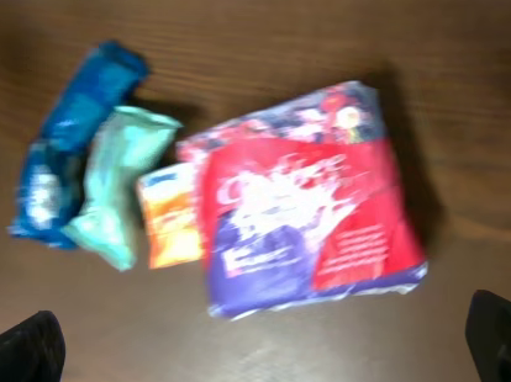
> With pixel rows counted downward from the top edge, which has the smaller row number, the blue packet at 112,72 or the green packet at 135,136?
the blue packet
> Looking at this photo's reflection in a mirror, which side of the picture is the green packet at 135,136 on, left or right?
right
